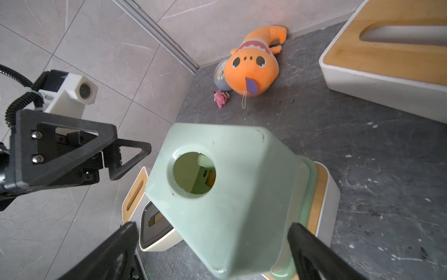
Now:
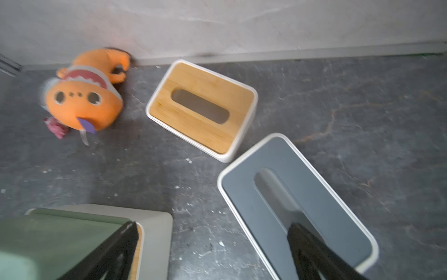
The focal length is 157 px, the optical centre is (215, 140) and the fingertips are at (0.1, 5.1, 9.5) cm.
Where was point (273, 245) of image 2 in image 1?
out of view
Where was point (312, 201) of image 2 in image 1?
out of view
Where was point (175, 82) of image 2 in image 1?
[369, 19]
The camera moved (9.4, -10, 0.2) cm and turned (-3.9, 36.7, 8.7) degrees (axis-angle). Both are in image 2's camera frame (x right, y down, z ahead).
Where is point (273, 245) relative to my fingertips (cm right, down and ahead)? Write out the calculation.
Match in image 1: out of view, so can't triangulate
Depth ≈ 20.4 cm
Right of the camera ≈ 7.7 cm
Down from the camera ≈ 12.7 cm
From the fingertips = (right, down, depth) - fingertips = (7.7, 12.7, 20.4) - (0.1, 5.1, 9.5) = (7.6, 7.6, 10.9) cm
Would closing now pinch that exact spot? no
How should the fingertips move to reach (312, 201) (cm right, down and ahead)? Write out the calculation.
Match in image 1: out of view, so can't triangulate
Depth ≈ 20.8 cm
Right of the camera ≈ 12.9 cm
Down from the camera ≈ 7.6 cm
From the fingertips = (right, down, depth) - fingertips = (12.9, 7.6, 20.8) - (0.1, 5.1, 9.5) = (12.8, 2.5, 11.3) cm
Would closing now pinch that exact spot? no
